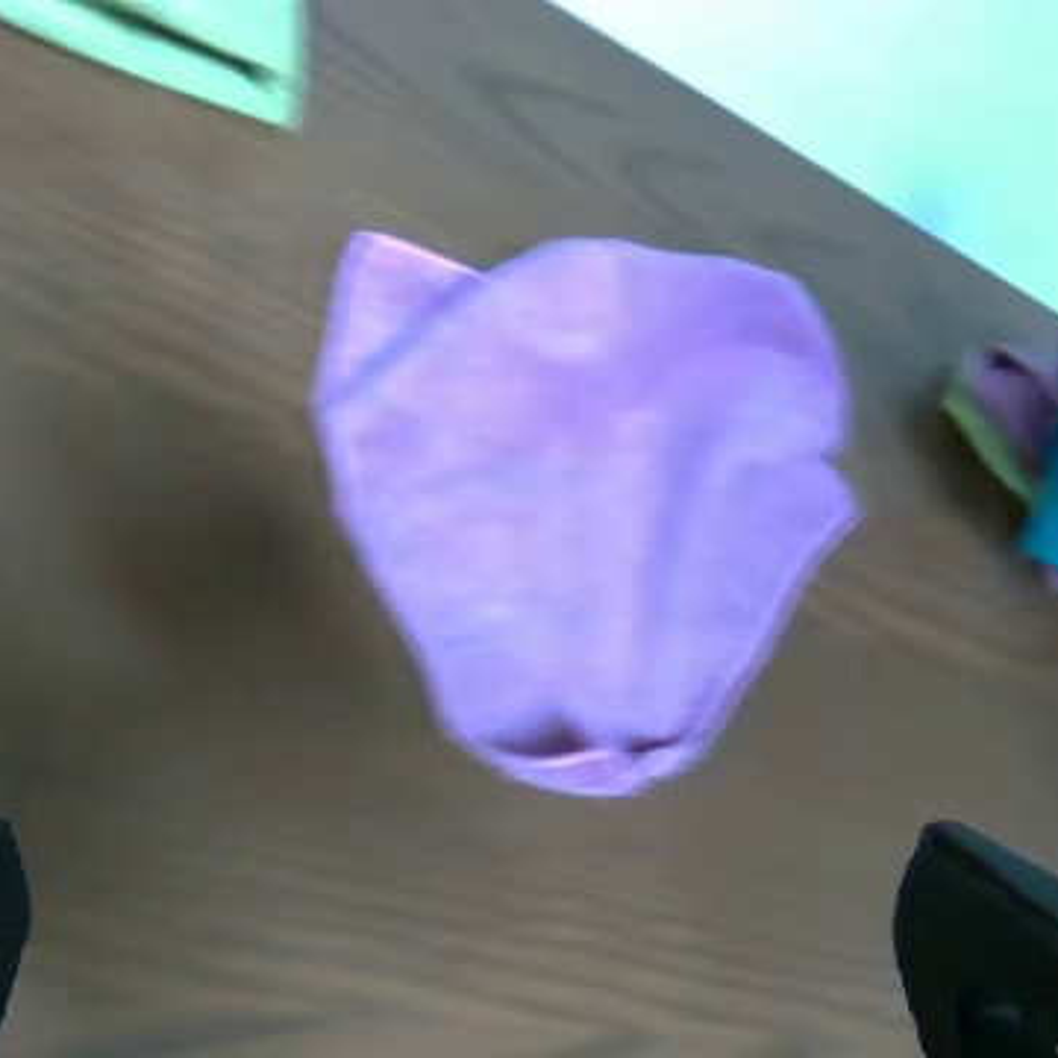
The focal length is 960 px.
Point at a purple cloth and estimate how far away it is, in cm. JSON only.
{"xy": [577, 401], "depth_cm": 40.5}
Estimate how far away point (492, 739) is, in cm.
33.6
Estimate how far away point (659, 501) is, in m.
0.409
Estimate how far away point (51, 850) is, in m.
0.254
